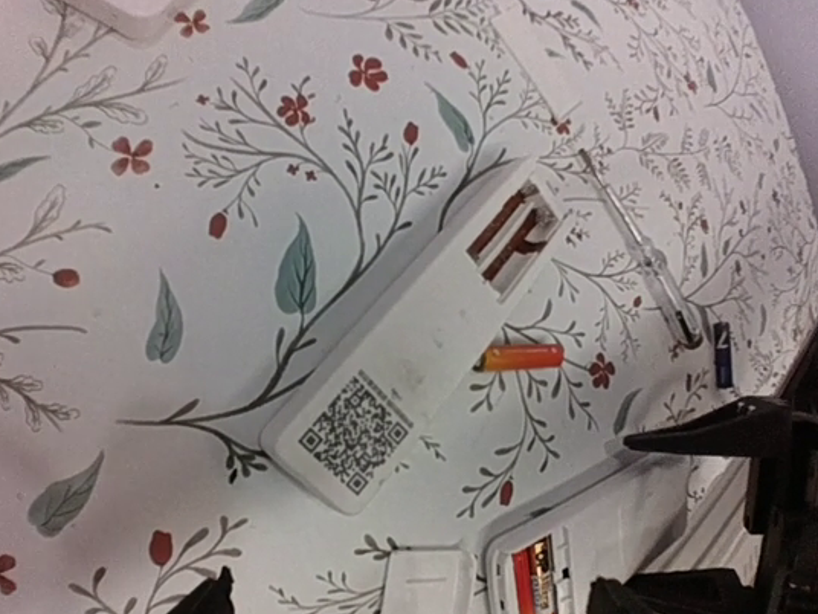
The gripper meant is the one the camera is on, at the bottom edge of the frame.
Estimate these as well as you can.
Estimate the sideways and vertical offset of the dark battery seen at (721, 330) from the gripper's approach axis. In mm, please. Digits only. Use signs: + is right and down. [200, 31]
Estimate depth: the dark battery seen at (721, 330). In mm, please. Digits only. 296
